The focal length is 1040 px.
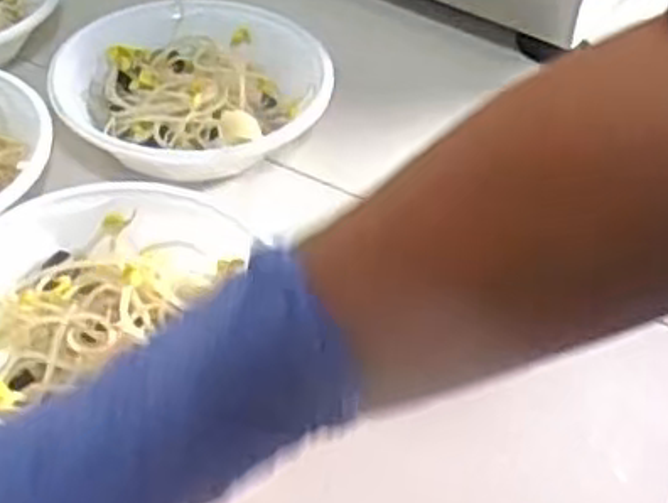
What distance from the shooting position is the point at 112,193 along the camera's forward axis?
1.780 ft

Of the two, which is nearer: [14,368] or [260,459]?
[260,459]

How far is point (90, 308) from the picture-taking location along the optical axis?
49.8 centimetres

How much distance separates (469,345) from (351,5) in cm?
55.1

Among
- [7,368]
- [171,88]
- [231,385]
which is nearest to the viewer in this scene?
[231,385]

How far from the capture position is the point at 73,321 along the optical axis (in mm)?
487

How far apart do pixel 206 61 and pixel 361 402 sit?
16.74 inches

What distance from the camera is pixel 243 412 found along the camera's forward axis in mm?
280

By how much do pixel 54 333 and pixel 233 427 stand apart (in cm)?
22.9

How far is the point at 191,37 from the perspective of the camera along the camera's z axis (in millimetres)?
695

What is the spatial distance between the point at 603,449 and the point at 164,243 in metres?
0.236

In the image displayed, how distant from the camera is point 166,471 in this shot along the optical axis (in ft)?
0.908

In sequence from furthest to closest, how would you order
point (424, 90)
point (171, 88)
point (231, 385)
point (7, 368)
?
point (424, 90) → point (171, 88) → point (7, 368) → point (231, 385)

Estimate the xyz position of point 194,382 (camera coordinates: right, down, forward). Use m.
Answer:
(-0.036, 0.034, 0.272)

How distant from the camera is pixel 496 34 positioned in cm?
76.6

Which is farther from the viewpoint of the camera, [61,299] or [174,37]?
[174,37]

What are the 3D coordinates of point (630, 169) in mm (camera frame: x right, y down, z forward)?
(79, -22, 287)

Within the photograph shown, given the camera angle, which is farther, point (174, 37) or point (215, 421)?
point (174, 37)

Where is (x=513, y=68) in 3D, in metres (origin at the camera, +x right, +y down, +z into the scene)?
(0.130, -0.133, 0.762)

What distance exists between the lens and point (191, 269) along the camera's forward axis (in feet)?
1.772

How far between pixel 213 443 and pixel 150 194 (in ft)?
0.936

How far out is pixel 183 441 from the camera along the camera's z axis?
27.6 cm

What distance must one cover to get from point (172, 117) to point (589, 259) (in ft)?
1.261
